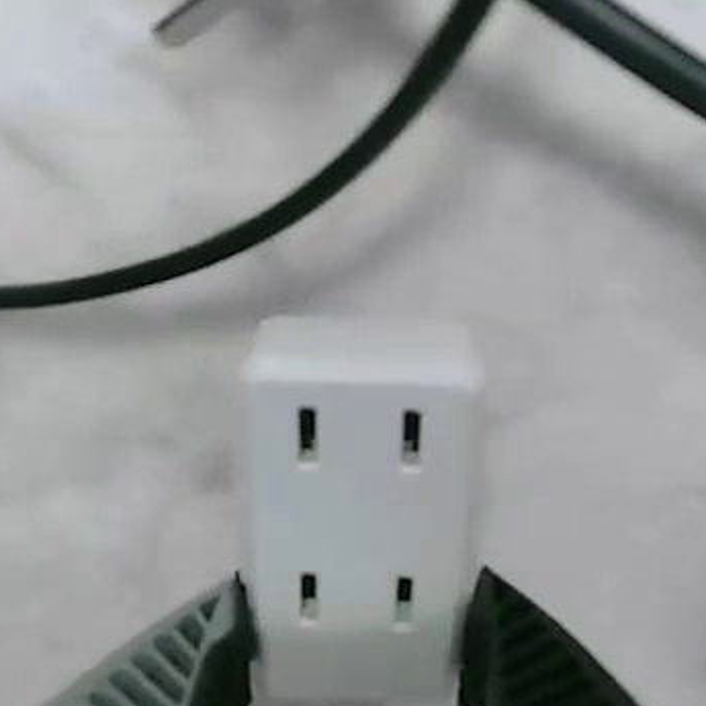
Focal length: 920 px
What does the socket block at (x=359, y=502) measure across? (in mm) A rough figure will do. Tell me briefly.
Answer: Roughly 26 mm.
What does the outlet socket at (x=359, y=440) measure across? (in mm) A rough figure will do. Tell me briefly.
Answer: Roughly 26 mm.
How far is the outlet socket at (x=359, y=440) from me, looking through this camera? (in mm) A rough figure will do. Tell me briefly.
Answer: About 103 mm.
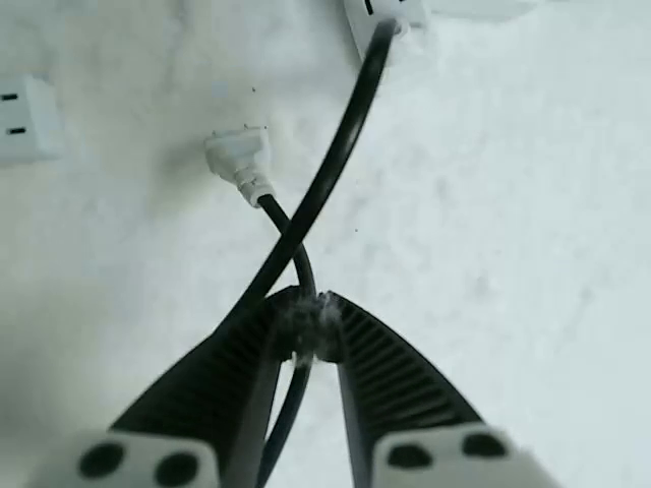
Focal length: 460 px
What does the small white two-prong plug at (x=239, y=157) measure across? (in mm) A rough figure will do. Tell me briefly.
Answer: Roughly 23 mm.
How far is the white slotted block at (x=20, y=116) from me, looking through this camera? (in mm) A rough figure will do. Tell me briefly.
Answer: About 159 mm.
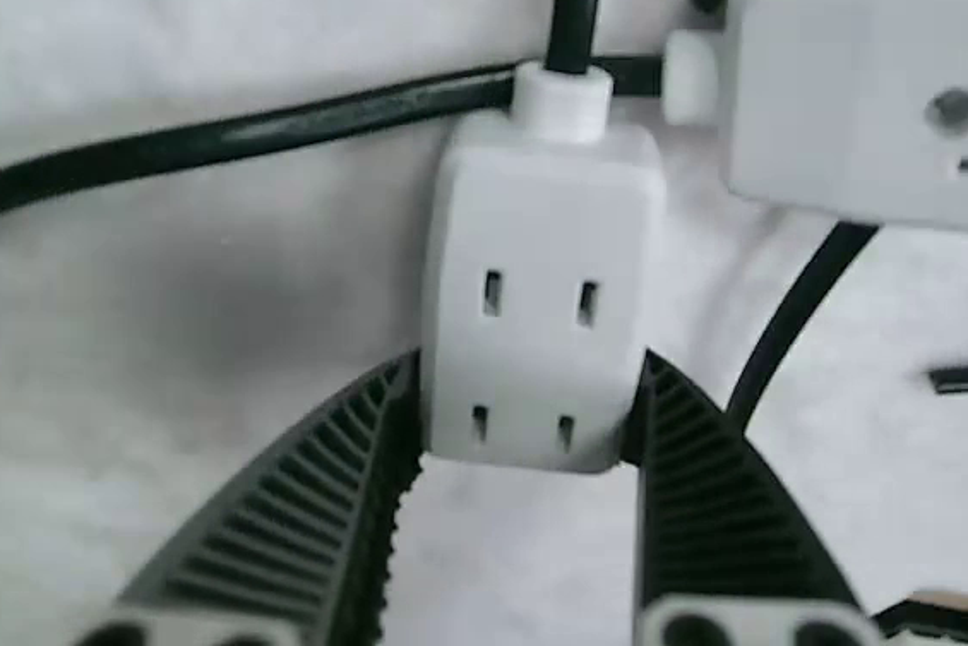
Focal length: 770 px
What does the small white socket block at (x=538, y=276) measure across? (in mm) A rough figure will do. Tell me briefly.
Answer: Roughly 31 mm.
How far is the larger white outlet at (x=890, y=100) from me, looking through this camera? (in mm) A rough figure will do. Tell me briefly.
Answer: About 90 mm.
